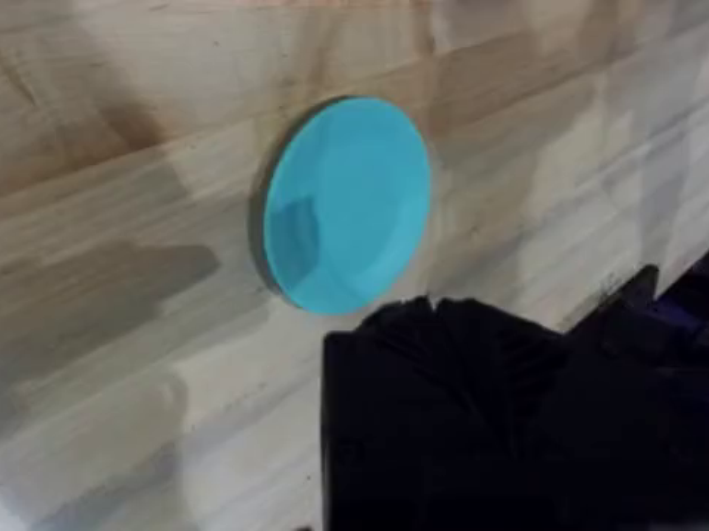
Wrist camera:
- the depth at the teal plate at (x=346, y=205), in centimeters? Digits only.
= 28.6
- the depth at the spot at pixel (x=12, y=447), in centimeters? Digits only.
= 20.4
- the depth at the spot at pixel (x=76, y=375), in centimeters? Digits only.
= 21.4
- the depth at the spot at pixel (x=30, y=486), in centimeters? Digits only.
= 21.4
- the depth at the spot at pixel (x=90, y=90), in centimeters? Digits only.
= 18.8
